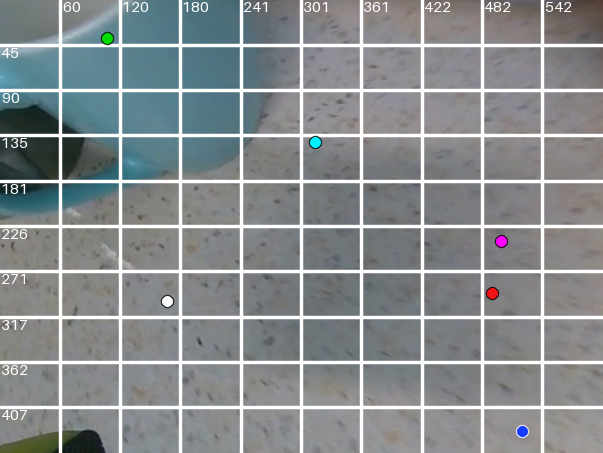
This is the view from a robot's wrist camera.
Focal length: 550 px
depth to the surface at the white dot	22.9 cm
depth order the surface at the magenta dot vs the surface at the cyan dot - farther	The surface at the cyan dot
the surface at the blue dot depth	18.1 cm
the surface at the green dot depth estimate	15.0 cm
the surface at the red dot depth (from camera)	19.9 cm
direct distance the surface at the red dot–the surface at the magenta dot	2.1 cm
